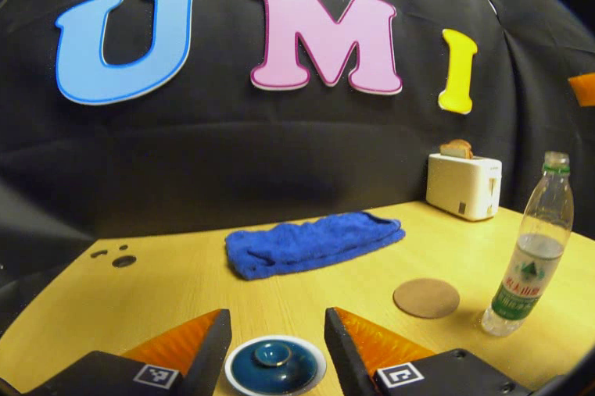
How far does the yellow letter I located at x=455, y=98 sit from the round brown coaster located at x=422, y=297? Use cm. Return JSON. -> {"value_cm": 60.7}
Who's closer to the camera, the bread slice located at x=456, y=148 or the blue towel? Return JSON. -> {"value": "blue towel"}
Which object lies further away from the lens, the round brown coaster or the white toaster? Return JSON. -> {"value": "white toaster"}
